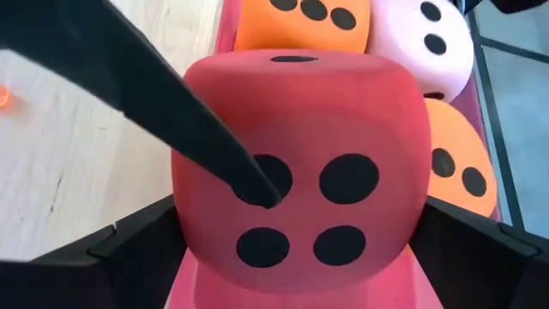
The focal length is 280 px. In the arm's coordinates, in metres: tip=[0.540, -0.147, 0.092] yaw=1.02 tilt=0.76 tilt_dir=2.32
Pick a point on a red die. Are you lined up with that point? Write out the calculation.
Red die: pixel (296, 163)
Spot straight below the gripper: (299, 201)
Error right in the picture ~ -0.013 m
Error up in the picture ~ 0.002 m
Picture right, in the arm's axes = (cos(yaw), sin(yaw)) = (cos(1.02), sin(1.02)) = (0.523, 0.852)
Picture up, in the arm's axes = (-sin(yaw), cos(yaw)) = (-0.852, 0.523)
Move = error right * picture right + error up * picture up = -0.013 * (0.523, 0.852) + 0.002 * (-0.852, 0.523) = (-0.009, -0.010) m
Target = tip + move = (0.540, -0.147) + (-0.009, -0.010) = (0.531, -0.157) m
Length of the move = sqrt((-0.009)**2 + (-0.010)**2) = 0.013 m
Lined up (within 0.02 m)? 0.013 < 0.02, so yes
